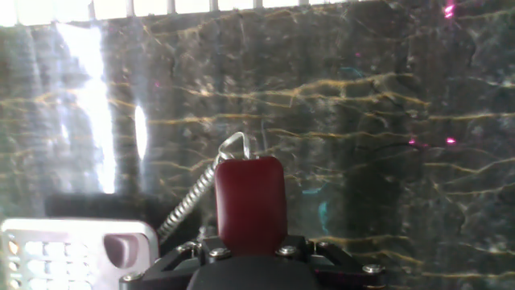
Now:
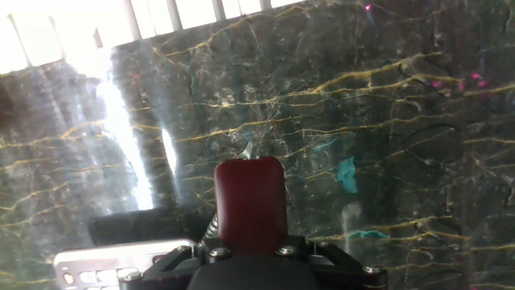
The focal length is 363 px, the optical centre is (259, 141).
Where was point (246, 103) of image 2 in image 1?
[224, 94]
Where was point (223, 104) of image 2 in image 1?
[201, 91]
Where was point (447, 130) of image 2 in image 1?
[410, 150]
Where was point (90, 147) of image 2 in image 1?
[62, 115]
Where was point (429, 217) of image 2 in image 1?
[385, 236]
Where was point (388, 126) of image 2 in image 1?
[355, 137]
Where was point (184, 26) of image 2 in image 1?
[178, 11]
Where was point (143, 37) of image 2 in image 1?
[136, 15]
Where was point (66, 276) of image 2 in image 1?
[11, 244]
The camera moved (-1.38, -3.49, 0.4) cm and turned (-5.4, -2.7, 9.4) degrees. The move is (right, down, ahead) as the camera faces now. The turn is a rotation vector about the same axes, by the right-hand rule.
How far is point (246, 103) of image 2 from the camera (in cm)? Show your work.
Match in image 1: (224, 94)
Lens distortion: small
With the camera's turn undone = (224, 94) rotated by (5.4, 2.7, -9.4) degrees = (231, 64)
Parallax in y = 64 − 103 = -39 px
Pixels from centre = 64 − 141 = -77 px
Depth = (focal length × move down − pixels from centre × move ahead) ÷ parallax = (363 × (-3.49) − (-77) × 0.4) ÷ (-39) = (-1266.87 − (-30.8)) ÷ (-39) = -1236.07 ÷ (-39) = 31.7 cm
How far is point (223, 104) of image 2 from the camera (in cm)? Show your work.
Match in image 1: (201, 91)
Lens distortion: small
With the camera's turn undone = (201, 91) rotated by (5.4, 2.7, -9.4) degrees = (207, 65)
Parallax in y = 65 − 104 = -39 px
Pixels from centre = 65 − 141 = -76 px
Depth = (focal length × move down − pixels from centre × move ahead) ÷ parallax = (363 × (-3.49) − (-76) × 0.4) ÷ (-39) = (-1266.87 − (-30.4)) ÷ (-39) = -1236.47 ÷ (-39) = 31.7 cm
